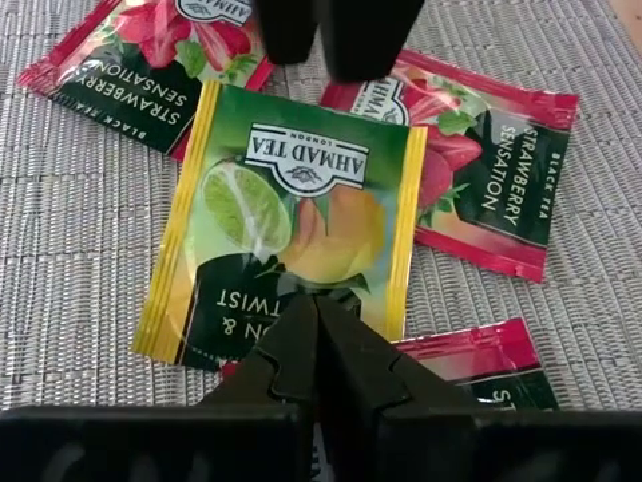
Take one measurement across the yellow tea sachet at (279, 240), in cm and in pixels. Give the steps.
Real span ~ 6.3 cm
Opposite edges: (170, 217), (408, 269)
Span in the image = sqrt((408 - 170)**2 + (269 - 217)**2) = 244 px
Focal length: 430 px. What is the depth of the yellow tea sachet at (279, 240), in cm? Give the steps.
Distance from the camera = focal length * real span / span in the image = 430 * 6.3 / 244 = 11.1 cm
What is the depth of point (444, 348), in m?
0.11
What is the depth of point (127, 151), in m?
0.12
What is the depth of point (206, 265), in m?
0.11
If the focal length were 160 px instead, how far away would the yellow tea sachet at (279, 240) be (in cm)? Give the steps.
Distance from the camera = focal length * real span / span in the image = 160 * 6.3 / 244 = 4.1 cm
